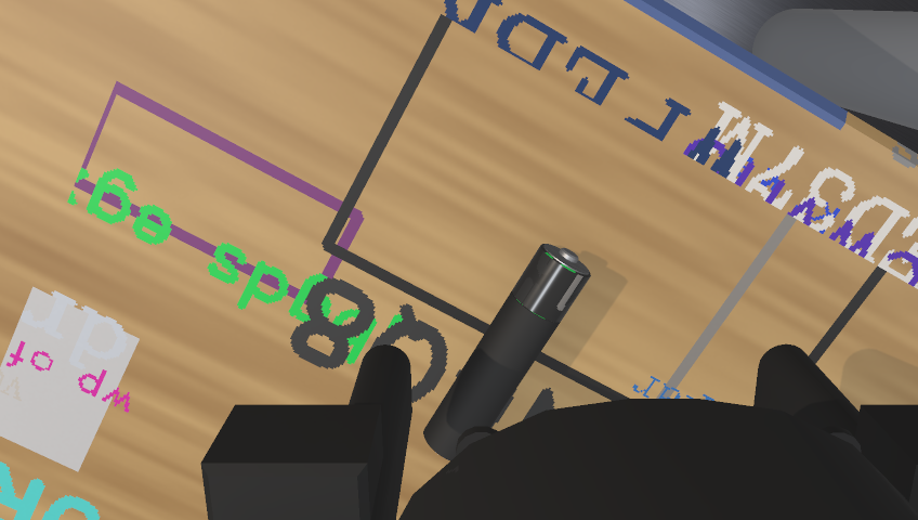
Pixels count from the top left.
If the gripper moves 40 mm in the direction it points, is it still short of the point at (249, 346), or not?

No

Relative to my gripper, is the battery on the left or the right?

left

How far apart are the jaw tips and the point at (454, 156), in millimeters? Leave out the unit.

46

How far must I push the gripper forward so the fingertips line up with the battery, in millimeters? Leave out the unit.

12

Looking at this photo, what's the depth of the point at (238, 34), in millimeters? Leave out the unit.

137

